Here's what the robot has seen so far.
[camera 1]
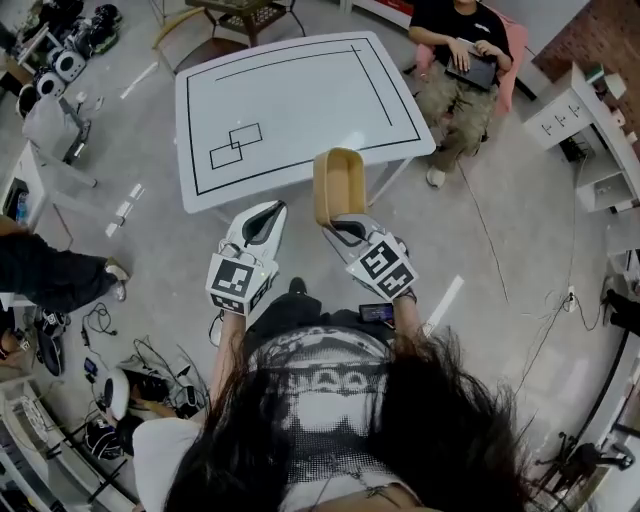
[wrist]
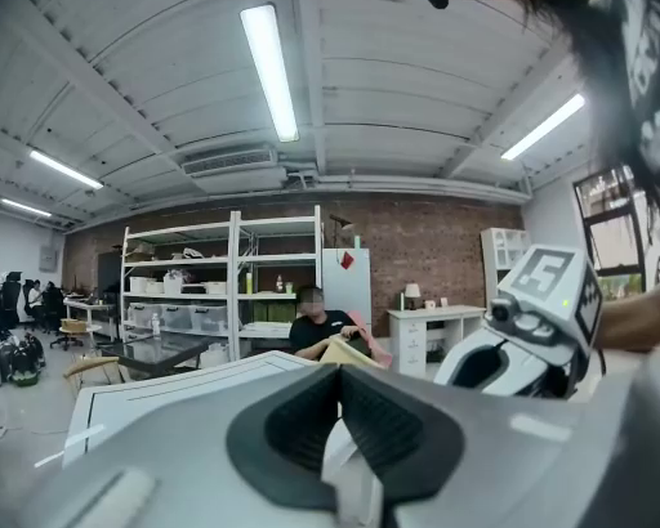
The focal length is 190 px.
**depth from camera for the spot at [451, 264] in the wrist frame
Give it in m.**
2.85

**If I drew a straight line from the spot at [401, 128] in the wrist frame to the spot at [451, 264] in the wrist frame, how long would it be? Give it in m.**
2.17

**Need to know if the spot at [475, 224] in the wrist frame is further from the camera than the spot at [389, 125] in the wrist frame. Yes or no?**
Yes.

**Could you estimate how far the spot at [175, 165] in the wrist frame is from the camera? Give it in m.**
2.11

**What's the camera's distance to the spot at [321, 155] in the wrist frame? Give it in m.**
2.30

